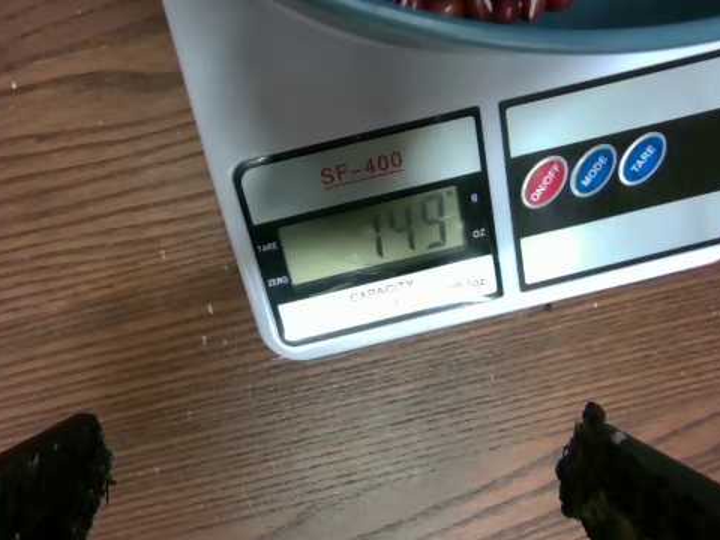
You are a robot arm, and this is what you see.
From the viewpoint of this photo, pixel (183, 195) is fifteen centimetres away.
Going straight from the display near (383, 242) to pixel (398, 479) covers nine centimetres.
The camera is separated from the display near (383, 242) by fourteen centimetres.
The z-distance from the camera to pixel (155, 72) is fourteen centimetres.
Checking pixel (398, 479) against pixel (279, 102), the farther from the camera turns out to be pixel (398, 479).
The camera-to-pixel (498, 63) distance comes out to thirteen centimetres.
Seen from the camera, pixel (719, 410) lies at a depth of eighteen centimetres.
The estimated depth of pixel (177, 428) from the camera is seventeen centimetres.
